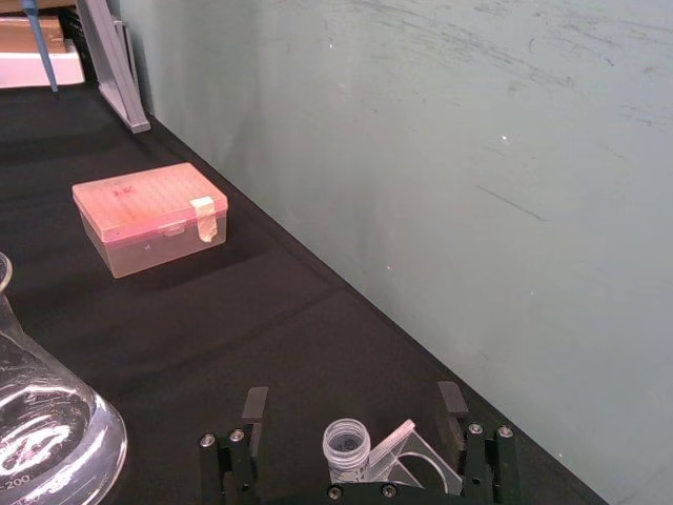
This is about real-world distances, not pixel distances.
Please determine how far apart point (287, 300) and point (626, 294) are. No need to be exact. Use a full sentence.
From point (287, 300) to point (626, 294) it is 48 cm.
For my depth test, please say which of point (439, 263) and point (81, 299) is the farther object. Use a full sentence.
Out of point (439, 263) and point (81, 299), the one further from the camera is point (439, 263).
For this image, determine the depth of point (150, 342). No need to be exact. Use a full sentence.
From the lens, point (150, 342) is about 32 cm away.
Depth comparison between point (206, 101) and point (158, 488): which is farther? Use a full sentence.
Of point (206, 101) and point (158, 488), the one sitting further away is point (206, 101).
